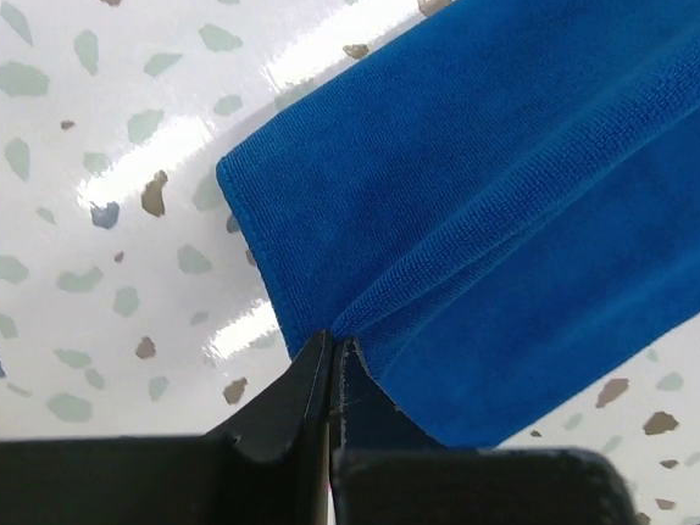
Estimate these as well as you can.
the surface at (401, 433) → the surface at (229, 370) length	6 in
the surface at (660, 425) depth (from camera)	10 in
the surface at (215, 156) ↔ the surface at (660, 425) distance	10 in
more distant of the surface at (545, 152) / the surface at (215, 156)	the surface at (215, 156)
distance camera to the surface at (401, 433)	3 in
